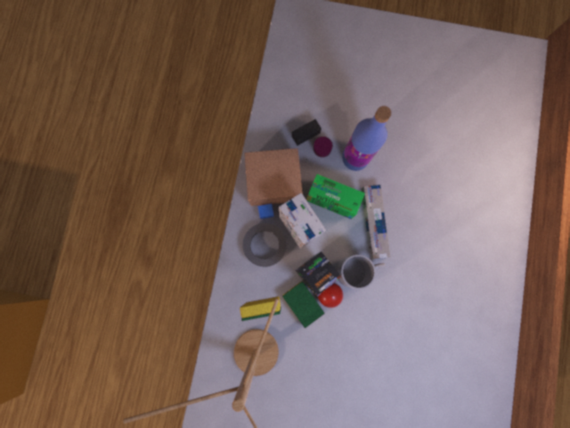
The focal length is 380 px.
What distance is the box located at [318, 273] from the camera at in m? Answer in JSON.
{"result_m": 0.813}

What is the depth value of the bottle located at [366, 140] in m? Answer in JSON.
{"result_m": 0.844}

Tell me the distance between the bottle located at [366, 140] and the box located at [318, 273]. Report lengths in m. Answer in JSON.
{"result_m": 0.313}

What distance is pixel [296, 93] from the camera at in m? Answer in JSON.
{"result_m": 1.081}

